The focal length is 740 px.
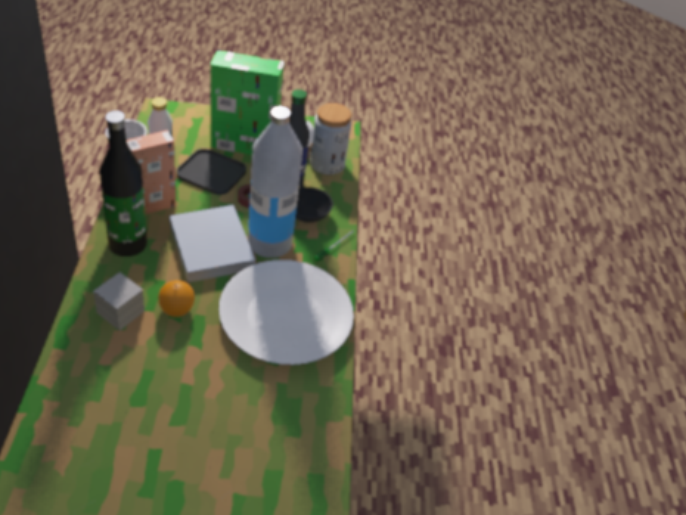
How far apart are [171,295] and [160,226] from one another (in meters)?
0.24

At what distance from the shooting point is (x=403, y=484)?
1.91 metres

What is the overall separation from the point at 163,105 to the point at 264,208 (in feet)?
1.11

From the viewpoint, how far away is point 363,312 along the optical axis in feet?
7.48

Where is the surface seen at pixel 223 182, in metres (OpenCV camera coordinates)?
(-0.256, -0.161, 1.572)

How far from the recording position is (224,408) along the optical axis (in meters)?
1.20

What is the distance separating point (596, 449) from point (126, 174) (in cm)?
145.7

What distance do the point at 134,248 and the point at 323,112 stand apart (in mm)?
487

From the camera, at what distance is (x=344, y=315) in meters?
1.34

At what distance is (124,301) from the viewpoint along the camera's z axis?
1241 millimetres

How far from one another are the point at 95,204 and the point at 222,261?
125.2cm

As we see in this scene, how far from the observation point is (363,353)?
85.51 inches

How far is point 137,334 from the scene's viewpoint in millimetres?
1272

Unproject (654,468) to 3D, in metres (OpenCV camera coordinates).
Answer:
(0.792, 0.538, 2.047)

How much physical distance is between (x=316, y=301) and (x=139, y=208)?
366 mm

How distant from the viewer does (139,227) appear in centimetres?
135.8

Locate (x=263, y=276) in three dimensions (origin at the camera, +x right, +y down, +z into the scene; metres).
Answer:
(-0.149, 0.036, 1.387)

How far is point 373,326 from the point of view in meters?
2.25
